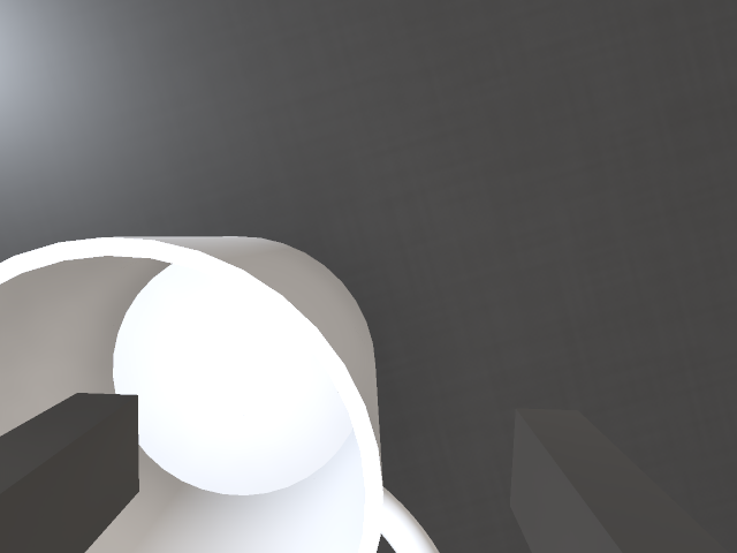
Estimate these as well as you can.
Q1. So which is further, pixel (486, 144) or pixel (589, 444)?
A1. pixel (486, 144)

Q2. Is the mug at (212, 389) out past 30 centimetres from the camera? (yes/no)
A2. no

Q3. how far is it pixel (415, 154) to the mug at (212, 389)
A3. 10.0 centimetres

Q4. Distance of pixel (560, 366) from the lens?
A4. 17.8 centimetres

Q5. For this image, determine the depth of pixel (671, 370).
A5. 17.8 centimetres

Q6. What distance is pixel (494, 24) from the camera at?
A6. 17.0 centimetres

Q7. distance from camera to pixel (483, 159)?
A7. 17.3 centimetres

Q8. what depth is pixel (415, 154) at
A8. 17.3 centimetres

